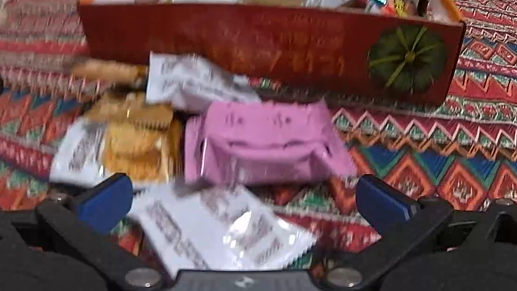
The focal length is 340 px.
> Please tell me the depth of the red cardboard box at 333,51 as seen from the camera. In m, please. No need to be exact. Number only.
0.24
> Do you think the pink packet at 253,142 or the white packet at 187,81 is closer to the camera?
pink packet
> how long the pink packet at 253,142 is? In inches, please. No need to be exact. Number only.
4
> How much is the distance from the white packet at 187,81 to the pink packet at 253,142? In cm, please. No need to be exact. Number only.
8
